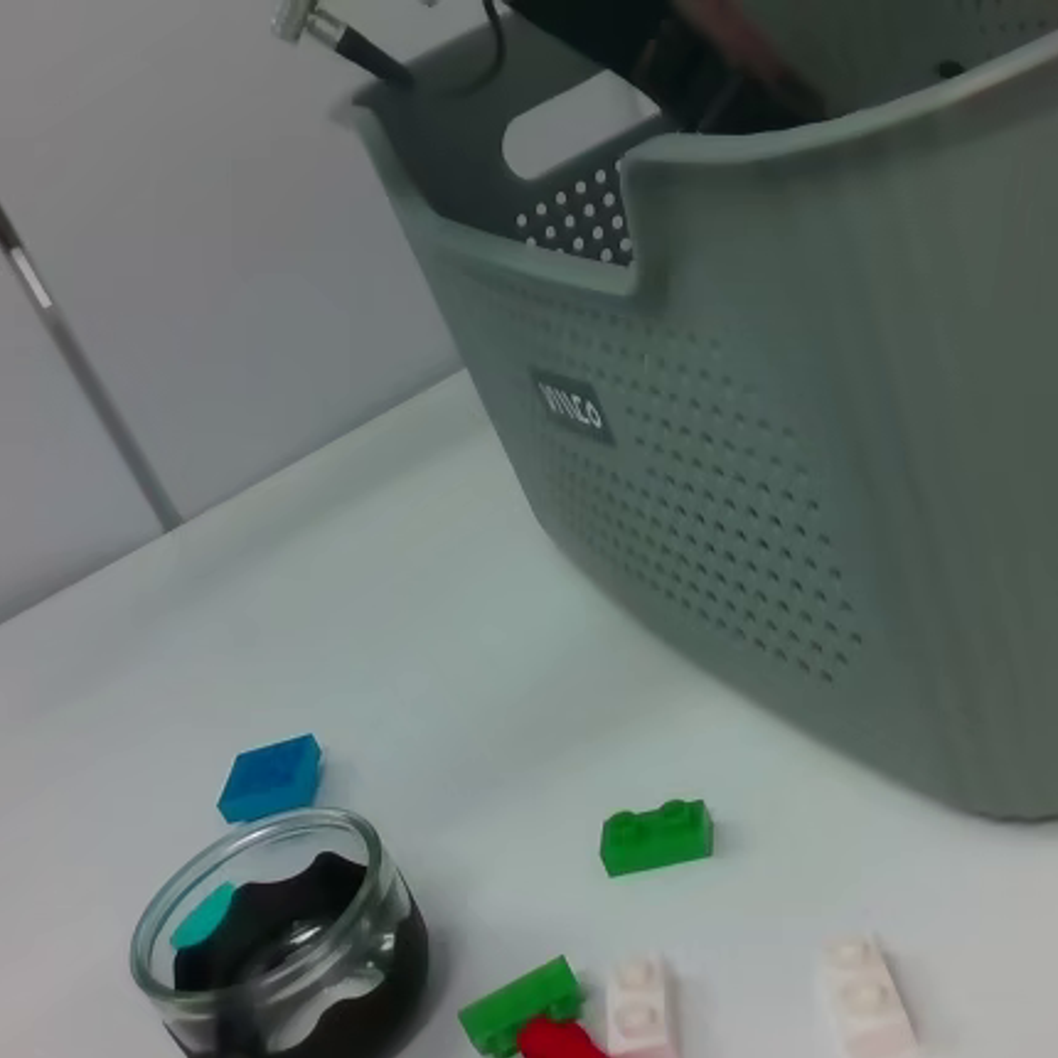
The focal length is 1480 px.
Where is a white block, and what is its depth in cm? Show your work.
Pixel: (859, 985)
Endpoints: (832, 1011), (897, 989)
Apparent span = sqrt((897 - 832)^2 + (1011 - 989)^2) = 69 px
Real span ≈ 1.6 cm
Distance from the camera = focal length * real span / apparent span = 1480 * 1.6 / 69 = 34.3 cm
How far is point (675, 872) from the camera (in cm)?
43.0
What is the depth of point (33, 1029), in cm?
48.9
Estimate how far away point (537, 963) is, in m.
0.420
